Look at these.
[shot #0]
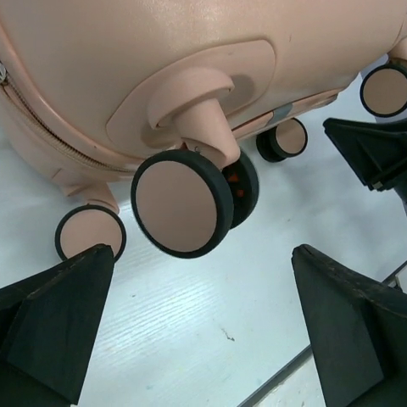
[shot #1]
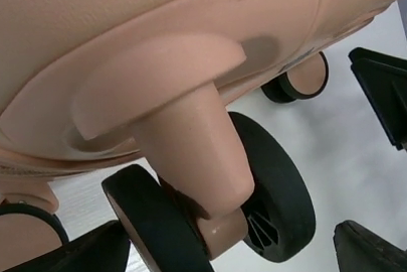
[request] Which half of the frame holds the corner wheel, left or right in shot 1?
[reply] Left.
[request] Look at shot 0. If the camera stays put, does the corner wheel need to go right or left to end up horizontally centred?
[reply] Left.
